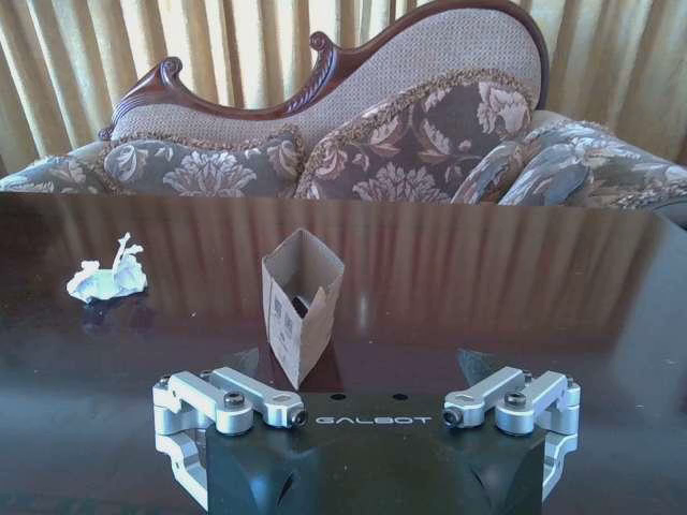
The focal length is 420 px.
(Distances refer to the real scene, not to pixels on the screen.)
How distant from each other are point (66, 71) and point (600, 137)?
7.818 feet

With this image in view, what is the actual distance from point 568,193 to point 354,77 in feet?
3.21

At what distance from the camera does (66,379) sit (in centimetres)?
25.4

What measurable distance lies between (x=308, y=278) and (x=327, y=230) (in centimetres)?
13.3

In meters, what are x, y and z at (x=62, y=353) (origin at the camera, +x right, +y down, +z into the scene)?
(-0.181, 0.061, 0.274)

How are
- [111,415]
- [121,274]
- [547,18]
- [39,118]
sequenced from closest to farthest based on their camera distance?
[111,415]
[121,274]
[547,18]
[39,118]

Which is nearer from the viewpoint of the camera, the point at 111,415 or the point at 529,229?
the point at 111,415

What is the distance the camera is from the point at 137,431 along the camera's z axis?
222 millimetres

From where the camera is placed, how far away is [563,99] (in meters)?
2.01

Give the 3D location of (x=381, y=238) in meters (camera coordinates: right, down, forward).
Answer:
(0.043, -0.022, 0.417)

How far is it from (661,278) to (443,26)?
4.348 ft

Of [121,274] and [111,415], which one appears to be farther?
[121,274]

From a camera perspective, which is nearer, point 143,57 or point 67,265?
point 67,265

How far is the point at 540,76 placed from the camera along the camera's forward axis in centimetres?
145.8

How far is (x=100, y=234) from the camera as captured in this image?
1.396 ft

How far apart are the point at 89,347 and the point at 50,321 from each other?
0.05 m

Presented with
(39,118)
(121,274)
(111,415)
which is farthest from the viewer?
(39,118)

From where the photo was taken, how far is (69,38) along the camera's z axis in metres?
2.03

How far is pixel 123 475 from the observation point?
0.661 feet

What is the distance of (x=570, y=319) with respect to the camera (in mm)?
305

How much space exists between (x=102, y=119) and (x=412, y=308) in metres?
2.46

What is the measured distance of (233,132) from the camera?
1555mm

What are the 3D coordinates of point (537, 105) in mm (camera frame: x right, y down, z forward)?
(719, -560, 1506)
